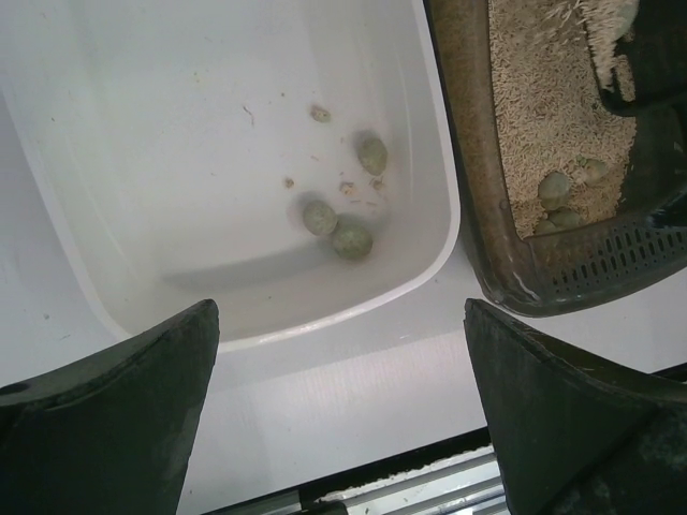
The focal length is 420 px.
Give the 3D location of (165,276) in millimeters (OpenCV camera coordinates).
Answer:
(-155, 15, 356)

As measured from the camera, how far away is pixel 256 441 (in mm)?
389

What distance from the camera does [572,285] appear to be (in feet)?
1.164

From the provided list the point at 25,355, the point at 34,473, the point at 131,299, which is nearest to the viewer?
the point at 34,473

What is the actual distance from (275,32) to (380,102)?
107mm

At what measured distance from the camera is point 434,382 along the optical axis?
420mm

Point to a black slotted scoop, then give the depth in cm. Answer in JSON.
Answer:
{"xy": [657, 70], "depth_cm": 40.5}

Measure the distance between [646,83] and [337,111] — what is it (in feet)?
1.028

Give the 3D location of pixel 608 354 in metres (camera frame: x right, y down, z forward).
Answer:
(0.290, 0.107, 0.459)

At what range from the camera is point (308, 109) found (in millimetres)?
365

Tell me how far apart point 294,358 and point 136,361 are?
11.97 inches

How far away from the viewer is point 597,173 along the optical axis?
411 mm

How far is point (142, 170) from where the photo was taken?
344 millimetres

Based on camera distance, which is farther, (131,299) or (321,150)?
(321,150)

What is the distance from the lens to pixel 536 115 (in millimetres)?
381

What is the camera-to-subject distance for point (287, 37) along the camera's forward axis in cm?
35.5

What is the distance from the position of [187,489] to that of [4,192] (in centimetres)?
29.8

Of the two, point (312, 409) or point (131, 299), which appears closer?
point (131, 299)
